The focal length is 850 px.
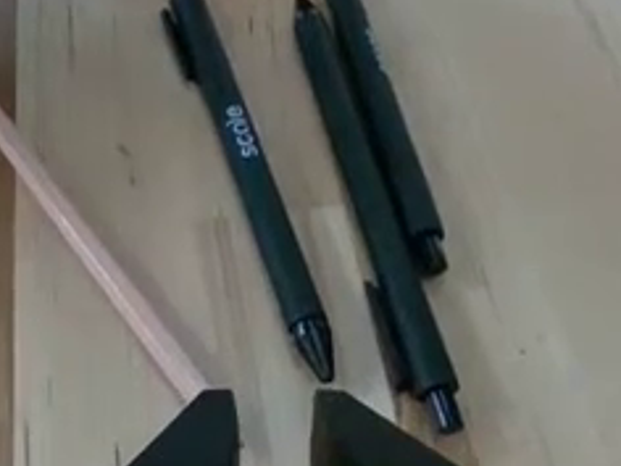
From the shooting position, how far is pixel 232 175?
0.746ft

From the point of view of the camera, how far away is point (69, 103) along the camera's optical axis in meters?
0.245

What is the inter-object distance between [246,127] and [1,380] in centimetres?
9.2

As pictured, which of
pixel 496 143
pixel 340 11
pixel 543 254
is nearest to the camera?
pixel 543 254

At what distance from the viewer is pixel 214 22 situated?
0.878 ft

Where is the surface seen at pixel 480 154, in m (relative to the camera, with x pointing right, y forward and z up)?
(0.045, 0.241, 0.021)

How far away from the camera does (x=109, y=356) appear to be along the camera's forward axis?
0.649 feet

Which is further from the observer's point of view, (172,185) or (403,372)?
(172,185)

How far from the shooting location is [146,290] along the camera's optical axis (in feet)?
0.686

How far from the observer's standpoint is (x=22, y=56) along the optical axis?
25.6 cm

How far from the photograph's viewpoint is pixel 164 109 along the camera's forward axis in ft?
0.804

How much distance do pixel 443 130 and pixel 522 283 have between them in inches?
2.06

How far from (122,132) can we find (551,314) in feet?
0.407

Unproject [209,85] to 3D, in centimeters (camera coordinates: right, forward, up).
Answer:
(-2.9, 24.2, 4.1)

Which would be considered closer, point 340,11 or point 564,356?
point 564,356

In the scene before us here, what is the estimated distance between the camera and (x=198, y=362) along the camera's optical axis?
19.8cm

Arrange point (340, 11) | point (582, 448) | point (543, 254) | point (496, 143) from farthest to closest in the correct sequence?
point (340, 11), point (496, 143), point (543, 254), point (582, 448)

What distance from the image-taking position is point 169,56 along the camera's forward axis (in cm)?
25.8

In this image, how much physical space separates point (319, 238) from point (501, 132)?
2.47 inches

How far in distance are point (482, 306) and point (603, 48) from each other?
0.333 feet

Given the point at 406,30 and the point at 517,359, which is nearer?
the point at 517,359

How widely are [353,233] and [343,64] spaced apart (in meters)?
0.059

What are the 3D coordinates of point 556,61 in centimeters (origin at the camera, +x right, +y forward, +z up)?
(7.1, 26.3, 5.0)
